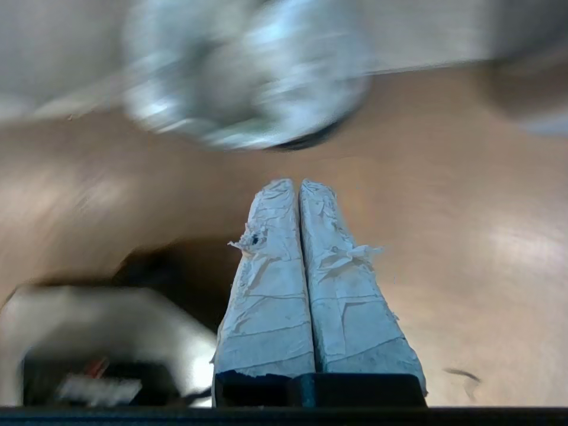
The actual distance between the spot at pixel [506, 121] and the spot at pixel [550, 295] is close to 11.4 in.
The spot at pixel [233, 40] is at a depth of 16.1 in.
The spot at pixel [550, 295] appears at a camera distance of 25.0 in.
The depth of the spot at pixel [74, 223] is 31.3 in.
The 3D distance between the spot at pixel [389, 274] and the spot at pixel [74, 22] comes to 30.1 in.
